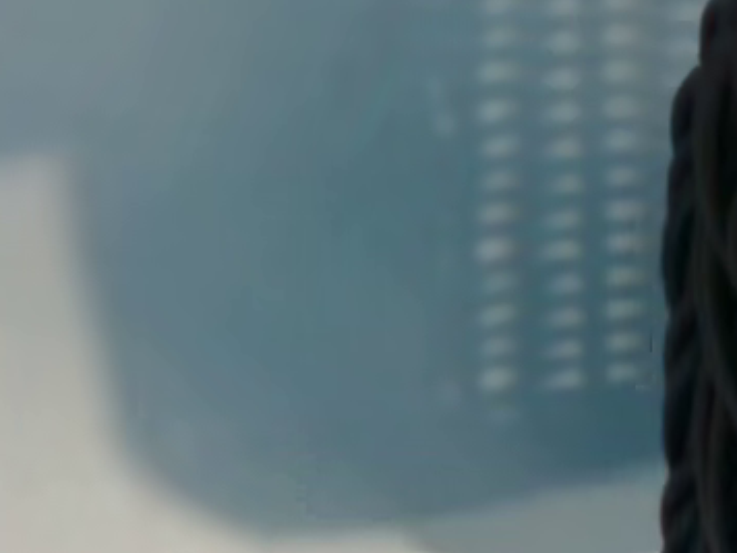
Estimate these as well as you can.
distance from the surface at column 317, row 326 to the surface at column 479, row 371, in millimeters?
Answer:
35 mm.
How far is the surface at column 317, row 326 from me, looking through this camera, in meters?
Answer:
0.193 m.
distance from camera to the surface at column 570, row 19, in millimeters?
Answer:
204 mm.
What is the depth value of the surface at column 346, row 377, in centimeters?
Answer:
19.7 cm.
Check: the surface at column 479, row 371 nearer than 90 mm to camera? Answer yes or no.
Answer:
No.
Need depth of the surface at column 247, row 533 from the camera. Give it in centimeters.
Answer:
19.3 cm.
